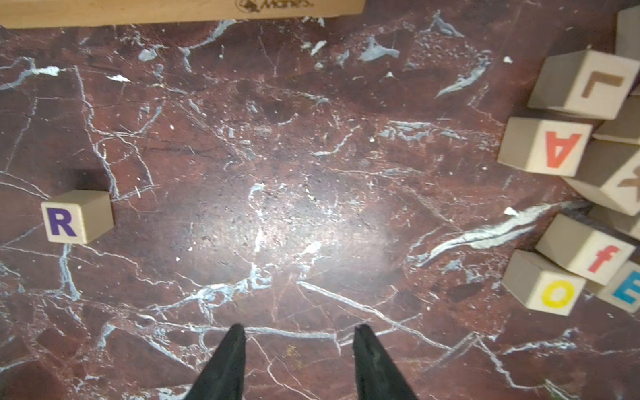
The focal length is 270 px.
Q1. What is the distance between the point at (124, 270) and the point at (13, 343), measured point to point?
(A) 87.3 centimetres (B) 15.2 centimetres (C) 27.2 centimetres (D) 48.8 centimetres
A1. B

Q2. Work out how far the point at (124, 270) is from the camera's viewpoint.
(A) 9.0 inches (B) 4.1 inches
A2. A

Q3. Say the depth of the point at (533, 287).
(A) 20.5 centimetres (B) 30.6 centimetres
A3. A

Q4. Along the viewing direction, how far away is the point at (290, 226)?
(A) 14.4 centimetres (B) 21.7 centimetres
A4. B

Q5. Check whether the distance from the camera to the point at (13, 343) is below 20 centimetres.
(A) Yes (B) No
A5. B

